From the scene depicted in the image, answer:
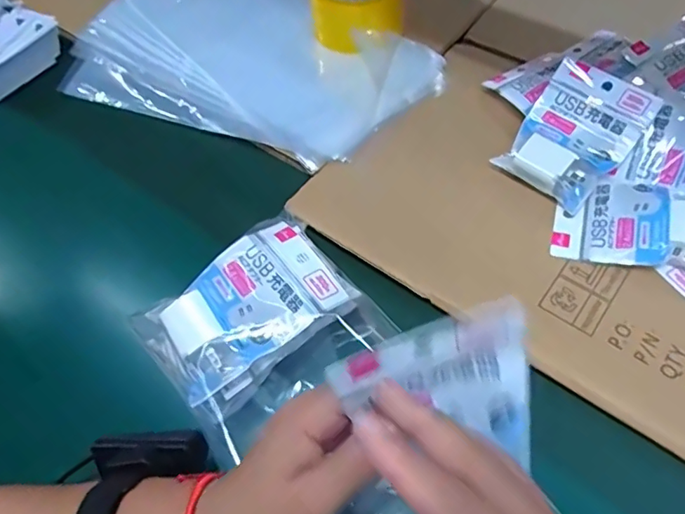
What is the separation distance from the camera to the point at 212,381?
37.7 centimetres

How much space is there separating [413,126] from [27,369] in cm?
50.8

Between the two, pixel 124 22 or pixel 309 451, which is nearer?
pixel 309 451

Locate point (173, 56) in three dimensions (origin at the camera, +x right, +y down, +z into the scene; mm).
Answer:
(-200, -237, 633)

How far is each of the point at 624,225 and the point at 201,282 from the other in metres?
0.35

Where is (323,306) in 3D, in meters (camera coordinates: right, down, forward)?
(-0.013, 0.036, 0.385)

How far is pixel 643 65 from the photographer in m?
0.52

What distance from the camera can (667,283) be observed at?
42.8 centimetres

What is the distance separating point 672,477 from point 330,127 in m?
0.41

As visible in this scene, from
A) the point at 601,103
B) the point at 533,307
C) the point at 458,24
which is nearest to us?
the point at 533,307

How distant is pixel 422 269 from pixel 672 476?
0.762ft

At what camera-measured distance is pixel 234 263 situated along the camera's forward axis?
1.376 feet

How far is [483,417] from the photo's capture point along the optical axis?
0.28m

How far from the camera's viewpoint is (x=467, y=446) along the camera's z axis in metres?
0.20

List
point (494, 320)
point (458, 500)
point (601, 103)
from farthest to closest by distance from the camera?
point (601, 103), point (494, 320), point (458, 500)

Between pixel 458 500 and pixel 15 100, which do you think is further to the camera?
pixel 15 100

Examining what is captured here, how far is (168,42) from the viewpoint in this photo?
0.64 meters

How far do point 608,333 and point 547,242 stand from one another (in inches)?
3.63

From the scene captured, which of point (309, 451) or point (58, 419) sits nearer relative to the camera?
point (309, 451)

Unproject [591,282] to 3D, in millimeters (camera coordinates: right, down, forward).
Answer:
(208, 21, 433)

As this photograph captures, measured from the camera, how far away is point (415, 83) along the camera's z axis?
1.873 feet

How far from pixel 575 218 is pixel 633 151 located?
0.08 m

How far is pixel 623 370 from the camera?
0.39 metres
